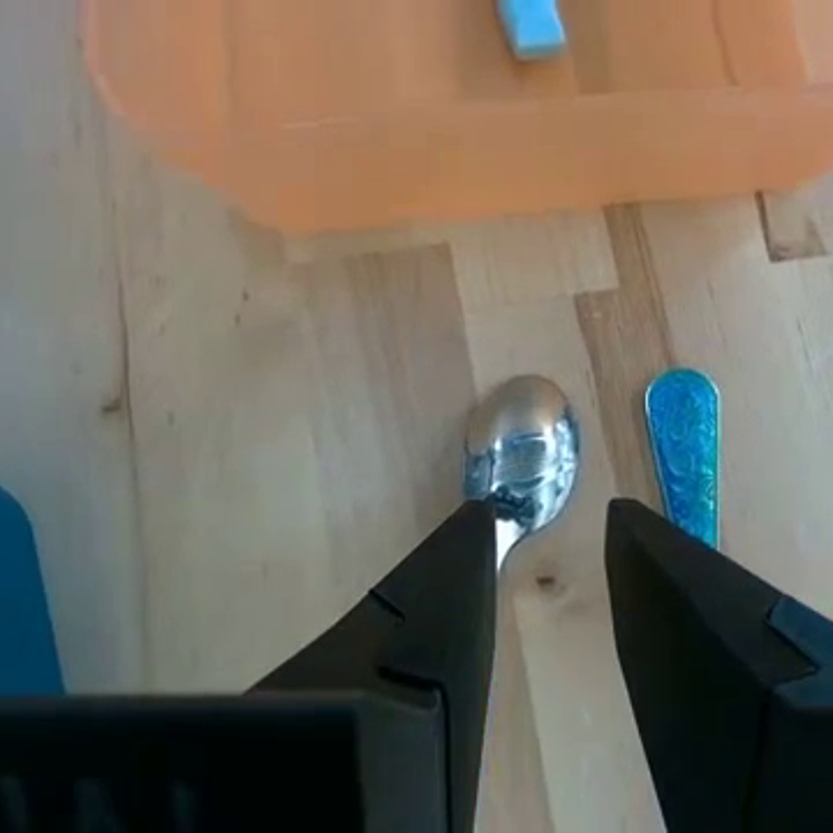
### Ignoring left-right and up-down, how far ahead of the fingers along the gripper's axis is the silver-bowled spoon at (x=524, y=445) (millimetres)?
84 mm

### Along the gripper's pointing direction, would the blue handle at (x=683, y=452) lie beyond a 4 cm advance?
Yes

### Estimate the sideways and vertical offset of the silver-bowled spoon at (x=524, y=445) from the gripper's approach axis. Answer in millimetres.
4 mm to the left; 21 mm down

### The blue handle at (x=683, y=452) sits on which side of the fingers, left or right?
Right

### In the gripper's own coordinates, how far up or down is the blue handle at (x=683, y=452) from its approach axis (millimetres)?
24 mm down

